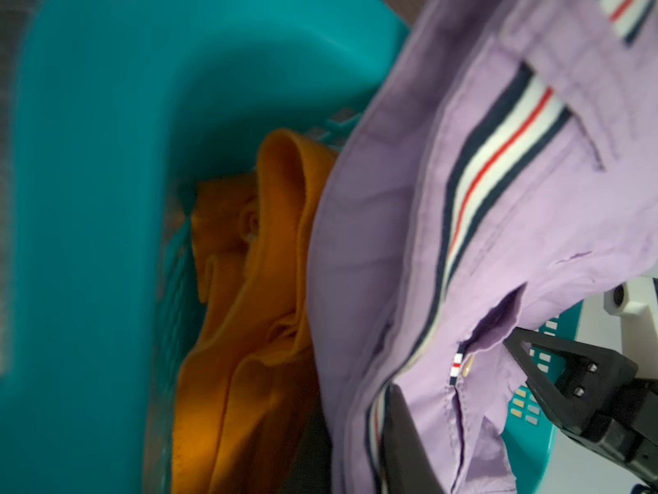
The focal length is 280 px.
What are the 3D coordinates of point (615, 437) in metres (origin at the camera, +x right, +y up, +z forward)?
(0.172, -0.107, 0.153)

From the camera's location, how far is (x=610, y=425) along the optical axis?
0.155 metres

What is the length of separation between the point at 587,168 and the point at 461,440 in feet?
0.547

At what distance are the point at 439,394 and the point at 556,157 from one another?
0.422 ft

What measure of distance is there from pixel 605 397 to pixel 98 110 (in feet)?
0.860

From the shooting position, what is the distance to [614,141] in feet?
0.203

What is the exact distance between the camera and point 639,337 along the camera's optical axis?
0.171 m

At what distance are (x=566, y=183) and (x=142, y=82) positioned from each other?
9.5cm

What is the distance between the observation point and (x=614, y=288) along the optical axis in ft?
0.599

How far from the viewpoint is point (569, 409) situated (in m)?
0.175

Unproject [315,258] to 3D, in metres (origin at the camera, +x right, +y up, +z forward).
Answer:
(-0.003, -0.003, 0.072)

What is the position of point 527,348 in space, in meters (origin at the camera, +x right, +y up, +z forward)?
(0.163, -0.077, 0.215)

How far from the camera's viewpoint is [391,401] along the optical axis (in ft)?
0.235

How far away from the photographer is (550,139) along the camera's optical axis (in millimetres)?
56

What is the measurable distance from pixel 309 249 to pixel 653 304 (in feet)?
0.790

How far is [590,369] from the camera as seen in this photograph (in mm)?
169

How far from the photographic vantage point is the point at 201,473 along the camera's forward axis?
93 millimetres
